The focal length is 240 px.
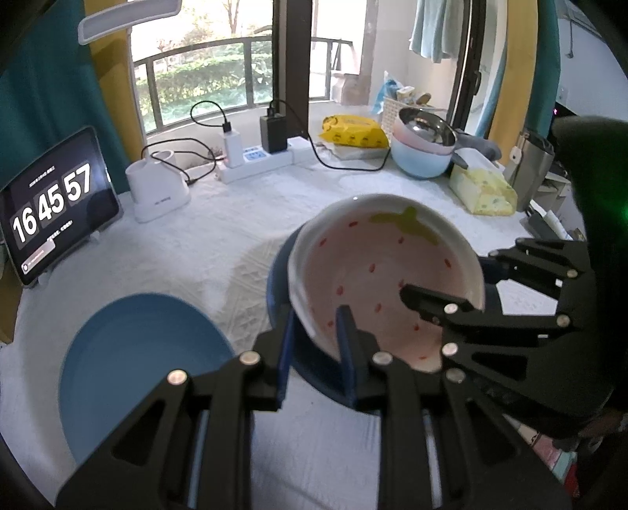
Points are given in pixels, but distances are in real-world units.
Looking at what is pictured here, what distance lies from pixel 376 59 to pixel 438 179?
2.12 meters

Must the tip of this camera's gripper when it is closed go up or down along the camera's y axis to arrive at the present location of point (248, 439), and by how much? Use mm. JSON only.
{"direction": "down", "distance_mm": 17}

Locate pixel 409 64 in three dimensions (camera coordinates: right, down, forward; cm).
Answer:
(101.0, -195.1, 176.6)

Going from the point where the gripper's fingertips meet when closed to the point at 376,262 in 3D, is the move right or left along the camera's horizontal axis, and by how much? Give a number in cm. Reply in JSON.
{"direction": "right", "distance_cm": 4.7}

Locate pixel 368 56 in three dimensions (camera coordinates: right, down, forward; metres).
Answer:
(0.520, -1.803, 1.612)

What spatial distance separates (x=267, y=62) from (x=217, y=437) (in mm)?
2165

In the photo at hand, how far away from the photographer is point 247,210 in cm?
32.5

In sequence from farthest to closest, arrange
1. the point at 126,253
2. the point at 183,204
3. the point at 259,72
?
the point at 259,72 > the point at 183,204 > the point at 126,253

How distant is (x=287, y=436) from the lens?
143 millimetres

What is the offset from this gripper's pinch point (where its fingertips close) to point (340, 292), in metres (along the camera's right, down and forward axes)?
(0.020, -0.008, 0.030)

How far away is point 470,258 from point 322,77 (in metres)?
2.37

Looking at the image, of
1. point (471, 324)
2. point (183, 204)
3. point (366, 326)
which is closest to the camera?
point (471, 324)

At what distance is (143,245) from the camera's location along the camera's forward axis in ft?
0.89

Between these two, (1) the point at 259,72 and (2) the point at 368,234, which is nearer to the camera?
(2) the point at 368,234

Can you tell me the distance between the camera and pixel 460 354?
78 mm

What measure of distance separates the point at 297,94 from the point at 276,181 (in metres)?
0.28

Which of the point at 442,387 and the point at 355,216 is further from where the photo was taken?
the point at 355,216

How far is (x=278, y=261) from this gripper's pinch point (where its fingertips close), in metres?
0.05

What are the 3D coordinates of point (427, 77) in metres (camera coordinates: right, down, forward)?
(1.122, -1.711, 1.678)

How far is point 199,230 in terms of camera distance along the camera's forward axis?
296mm

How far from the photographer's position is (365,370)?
0.241 feet

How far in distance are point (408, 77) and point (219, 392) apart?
281.4 cm

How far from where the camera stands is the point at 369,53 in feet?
5.21

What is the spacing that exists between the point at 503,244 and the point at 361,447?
344mm

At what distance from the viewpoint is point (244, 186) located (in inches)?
14.53

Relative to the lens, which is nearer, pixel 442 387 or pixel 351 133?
pixel 442 387

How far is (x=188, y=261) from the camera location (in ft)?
0.85
